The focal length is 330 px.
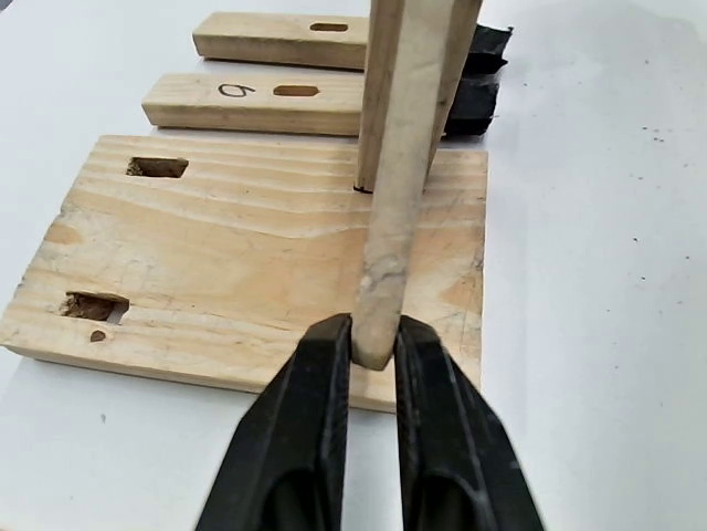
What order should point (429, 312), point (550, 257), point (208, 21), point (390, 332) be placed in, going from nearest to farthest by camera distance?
point (390, 332)
point (429, 312)
point (550, 257)
point (208, 21)

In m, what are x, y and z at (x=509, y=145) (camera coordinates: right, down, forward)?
(0.098, -0.099, 0.226)

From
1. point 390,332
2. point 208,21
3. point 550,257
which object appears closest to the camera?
point 390,332

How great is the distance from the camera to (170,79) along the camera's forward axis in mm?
243

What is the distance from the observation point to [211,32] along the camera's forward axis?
26.0 cm

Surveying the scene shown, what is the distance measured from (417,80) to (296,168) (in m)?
0.110

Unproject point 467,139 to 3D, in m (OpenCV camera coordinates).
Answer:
(0.071, -0.105, 0.230)

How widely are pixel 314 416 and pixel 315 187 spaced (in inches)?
5.54

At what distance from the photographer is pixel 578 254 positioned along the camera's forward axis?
0.611 feet

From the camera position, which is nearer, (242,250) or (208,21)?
(242,250)

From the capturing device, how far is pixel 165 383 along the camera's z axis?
15.1 cm

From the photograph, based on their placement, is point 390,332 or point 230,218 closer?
point 390,332

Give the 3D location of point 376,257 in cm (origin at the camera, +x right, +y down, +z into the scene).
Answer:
(0.3, -0.9, 8.8)

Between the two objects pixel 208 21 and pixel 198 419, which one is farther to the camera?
pixel 208 21

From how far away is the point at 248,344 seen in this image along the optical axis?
0.130 m

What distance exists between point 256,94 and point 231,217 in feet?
0.372

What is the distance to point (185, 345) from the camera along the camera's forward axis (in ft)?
0.450

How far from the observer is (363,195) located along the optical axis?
0.564 ft

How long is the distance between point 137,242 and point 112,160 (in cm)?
6.7

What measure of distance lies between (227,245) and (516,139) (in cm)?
20.0

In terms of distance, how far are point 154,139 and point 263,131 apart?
6.8 centimetres

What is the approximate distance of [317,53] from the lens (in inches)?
9.99

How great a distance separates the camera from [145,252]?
0.159 m
